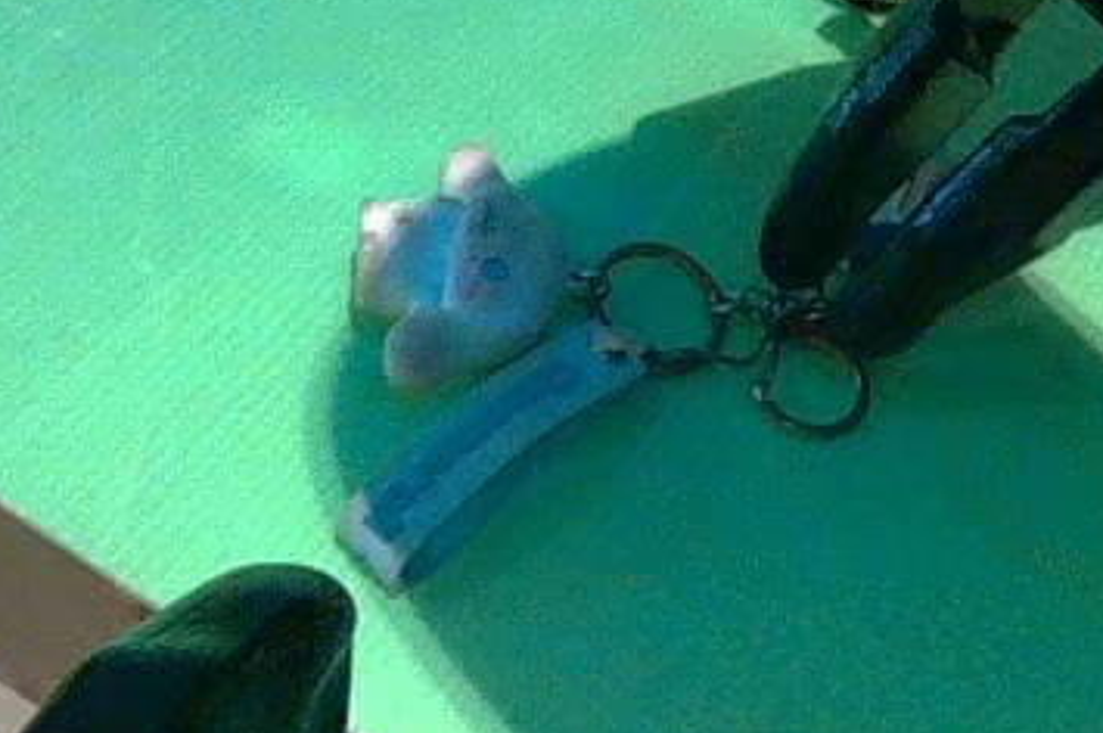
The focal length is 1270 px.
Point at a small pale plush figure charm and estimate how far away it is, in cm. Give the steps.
Location: (461, 268)
Opposite edges: (376, 318), (544, 217)
Apparent size = √((544 − 376)² + (318 − 217)²) = 196 px
Real size ≈ 3.5 cm
Distance = focal length × real size ÷ apparent size = 1270 × 3.5 ÷ 196 = 22.7 cm
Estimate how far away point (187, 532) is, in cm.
20.8
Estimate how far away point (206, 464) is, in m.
0.215
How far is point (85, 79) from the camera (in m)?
0.249
